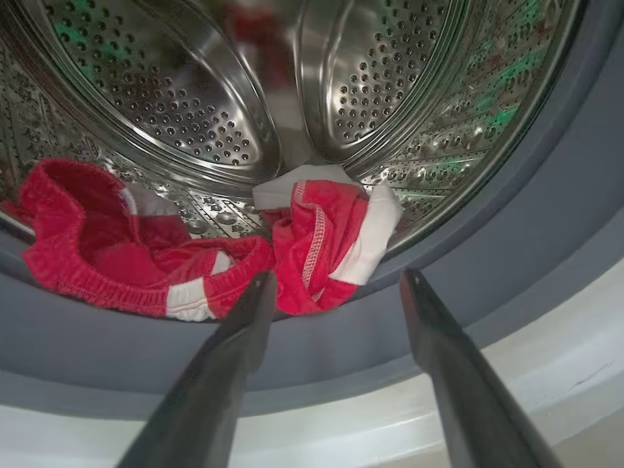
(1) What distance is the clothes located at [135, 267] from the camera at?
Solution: Roughly 21.2 centimetres.
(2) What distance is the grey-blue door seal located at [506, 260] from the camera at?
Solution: Roughly 13.8 centimetres.
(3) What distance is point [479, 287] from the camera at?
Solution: Roughly 14.9 centimetres.
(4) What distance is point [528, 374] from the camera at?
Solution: Roughly 15.8 centimetres.
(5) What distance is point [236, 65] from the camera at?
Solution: Roughly 31.8 centimetres.
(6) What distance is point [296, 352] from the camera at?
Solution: Roughly 19.5 centimetres.
